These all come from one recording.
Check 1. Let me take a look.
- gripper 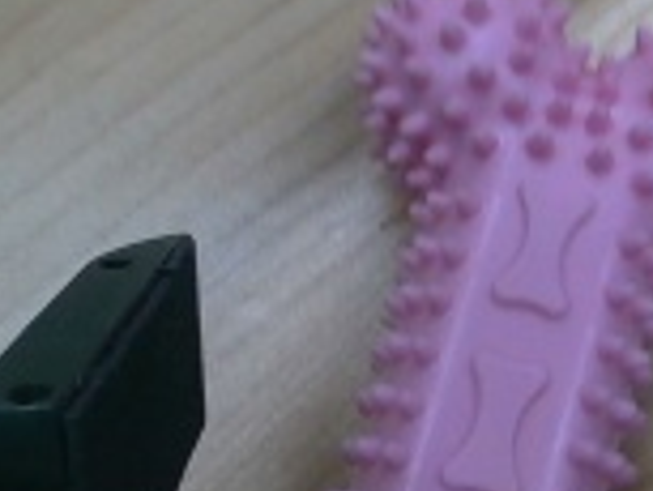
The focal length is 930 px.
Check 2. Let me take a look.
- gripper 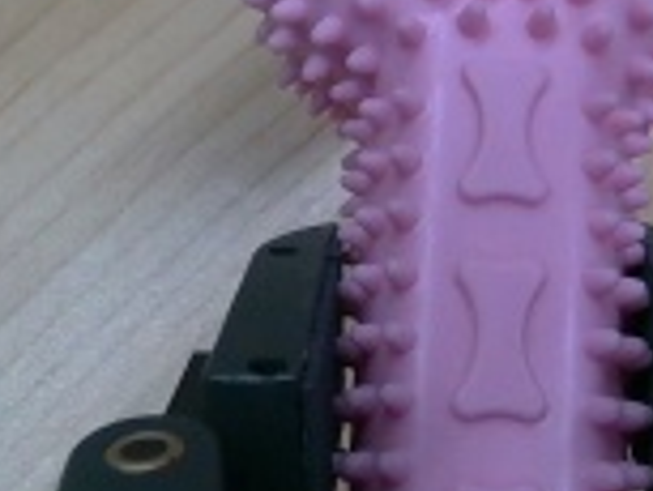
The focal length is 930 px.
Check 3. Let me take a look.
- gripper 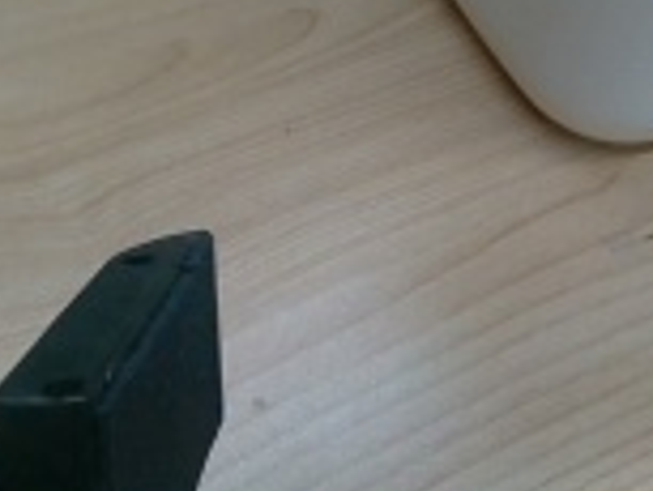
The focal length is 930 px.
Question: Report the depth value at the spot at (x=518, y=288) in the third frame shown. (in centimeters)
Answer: 23.6 cm

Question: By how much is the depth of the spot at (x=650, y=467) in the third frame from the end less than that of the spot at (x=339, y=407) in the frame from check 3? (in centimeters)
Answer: 9.3 cm

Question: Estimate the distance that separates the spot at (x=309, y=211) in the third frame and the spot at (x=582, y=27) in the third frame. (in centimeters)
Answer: 8.4 cm

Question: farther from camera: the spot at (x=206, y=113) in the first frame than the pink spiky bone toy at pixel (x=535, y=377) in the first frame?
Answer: yes

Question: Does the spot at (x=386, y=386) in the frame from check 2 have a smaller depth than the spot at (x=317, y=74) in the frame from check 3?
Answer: yes

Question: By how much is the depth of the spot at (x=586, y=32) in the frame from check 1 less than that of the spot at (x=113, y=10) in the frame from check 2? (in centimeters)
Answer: 2.5 cm

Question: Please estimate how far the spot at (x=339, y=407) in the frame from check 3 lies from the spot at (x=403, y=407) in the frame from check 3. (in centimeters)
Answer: 1.5 cm

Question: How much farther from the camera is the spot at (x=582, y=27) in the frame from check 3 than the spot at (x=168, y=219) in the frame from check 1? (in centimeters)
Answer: 9.1 cm

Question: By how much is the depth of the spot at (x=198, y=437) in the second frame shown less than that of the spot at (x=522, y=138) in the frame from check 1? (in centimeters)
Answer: 3.5 cm

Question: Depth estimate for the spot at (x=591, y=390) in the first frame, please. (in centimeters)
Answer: 9.9 cm

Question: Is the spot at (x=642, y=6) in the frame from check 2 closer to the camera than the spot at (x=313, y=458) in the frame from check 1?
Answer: yes

